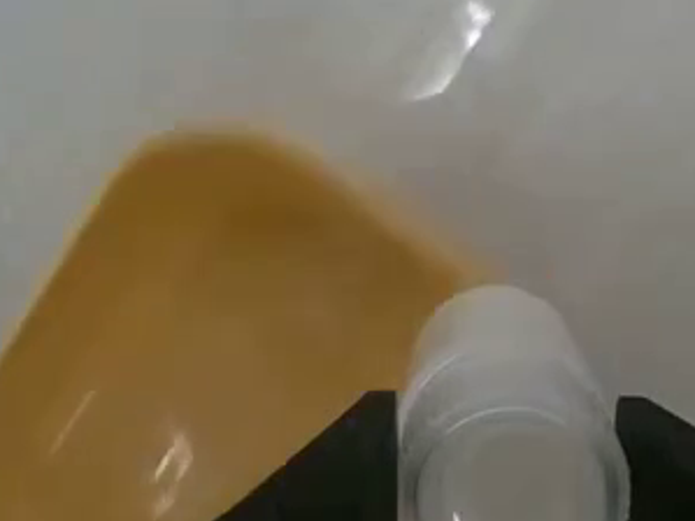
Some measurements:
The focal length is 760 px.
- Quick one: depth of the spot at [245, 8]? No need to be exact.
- 0.26 meters
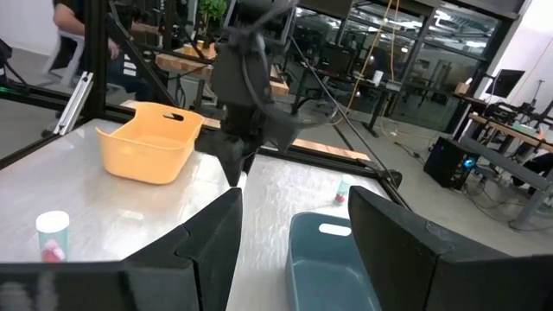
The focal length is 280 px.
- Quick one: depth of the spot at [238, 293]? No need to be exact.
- 0.33 meters
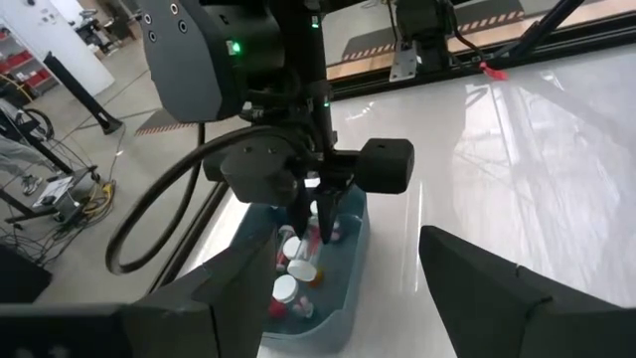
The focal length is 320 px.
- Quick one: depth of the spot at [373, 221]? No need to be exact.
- 0.42 meters
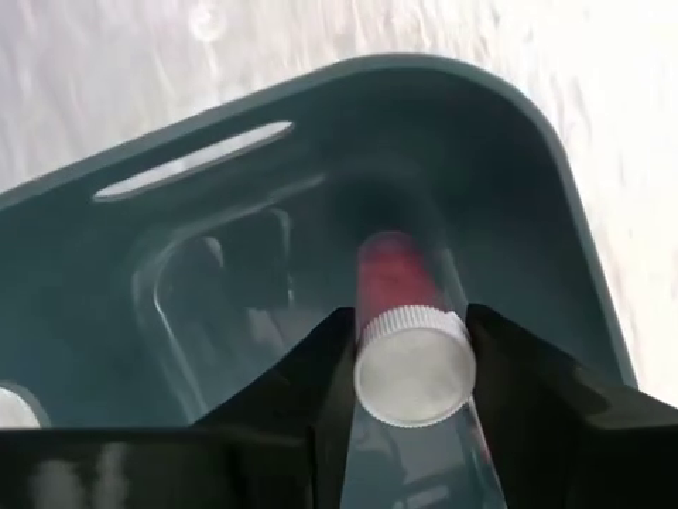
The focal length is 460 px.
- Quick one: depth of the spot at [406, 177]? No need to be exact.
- 0.16 meters
